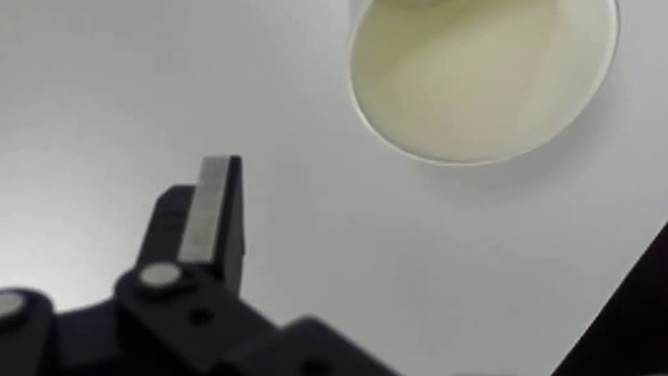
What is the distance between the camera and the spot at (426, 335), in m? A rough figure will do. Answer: The spot at (426, 335) sits about 0.44 meters away.
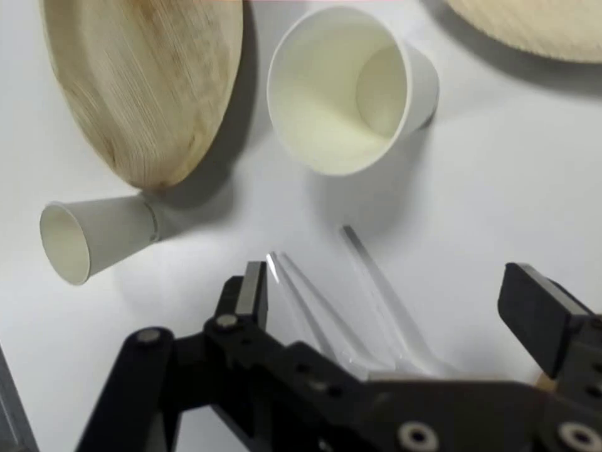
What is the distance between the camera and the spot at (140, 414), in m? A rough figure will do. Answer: The spot at (140, 414) sits about 0.08 meters away.
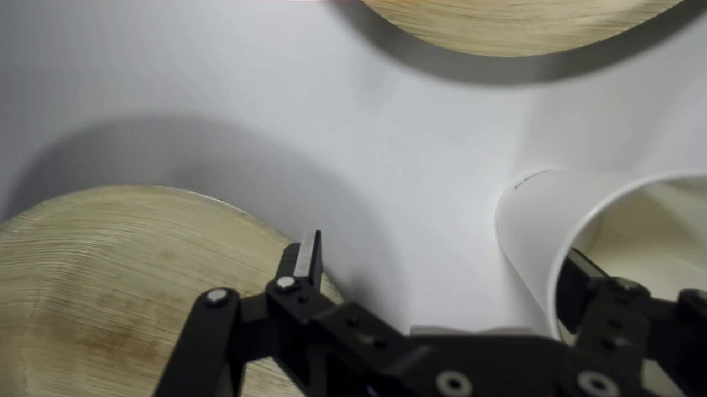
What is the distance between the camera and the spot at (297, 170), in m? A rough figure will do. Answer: The spot at (297, 170) sits about 0.21 meters away.
